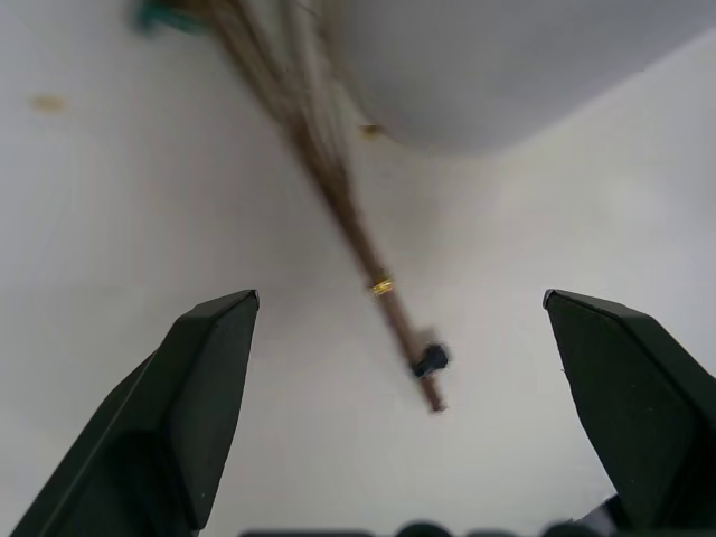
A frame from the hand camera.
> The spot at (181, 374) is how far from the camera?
I'd say 6.6 cm.
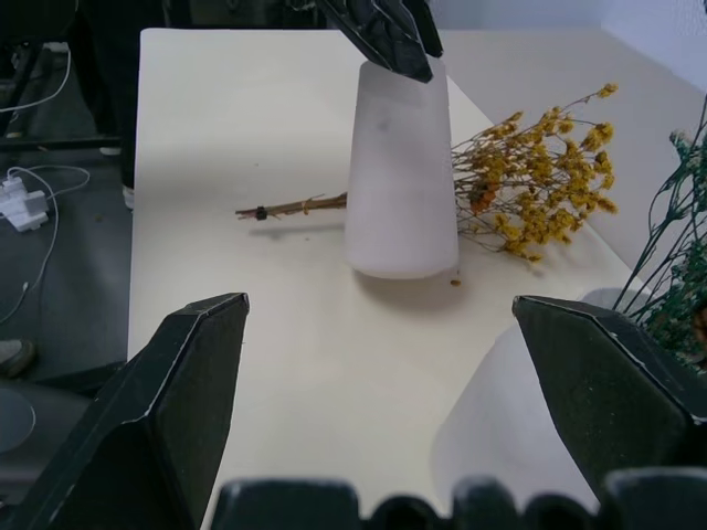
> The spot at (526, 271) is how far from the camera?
I'd say 37.0 cm.
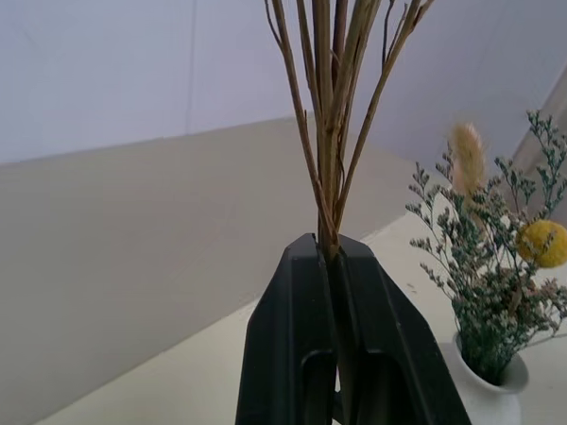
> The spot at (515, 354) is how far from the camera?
I'd say 23.4 cm.
